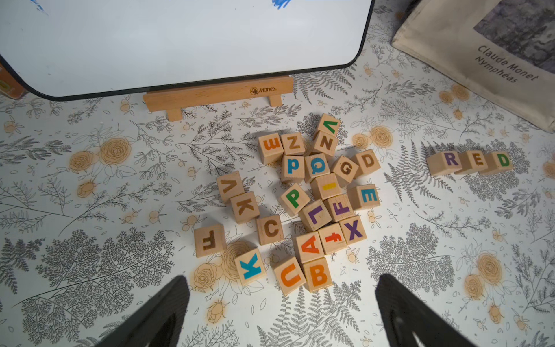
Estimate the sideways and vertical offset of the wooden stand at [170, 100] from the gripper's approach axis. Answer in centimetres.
Left: 13.8 centimetres / up: 5.3 centimetres.
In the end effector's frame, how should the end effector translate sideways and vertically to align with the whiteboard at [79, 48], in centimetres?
Left: 21.2 centimetres / up: 10.4 centimetres.
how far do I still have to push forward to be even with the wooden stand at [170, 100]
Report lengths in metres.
0.196 metres.
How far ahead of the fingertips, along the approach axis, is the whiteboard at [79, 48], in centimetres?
17.7 centimetres.
